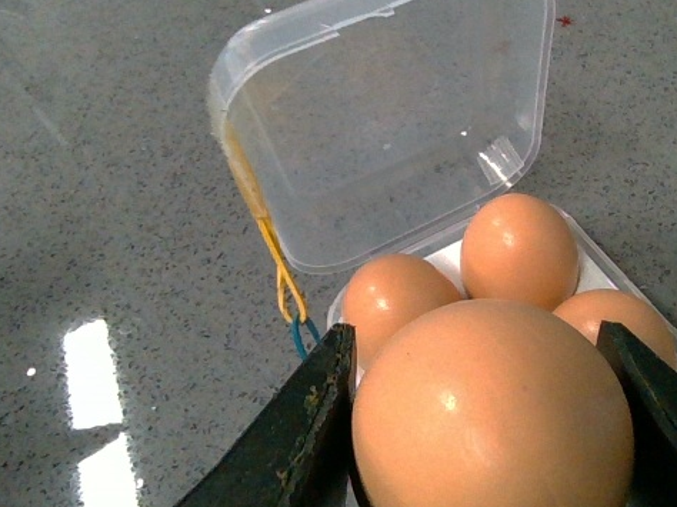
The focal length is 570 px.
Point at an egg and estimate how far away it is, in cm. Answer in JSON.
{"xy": [494, 426], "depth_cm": 6.8}
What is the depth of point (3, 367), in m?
0.258
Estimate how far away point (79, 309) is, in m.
0.273
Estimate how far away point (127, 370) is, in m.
0.247
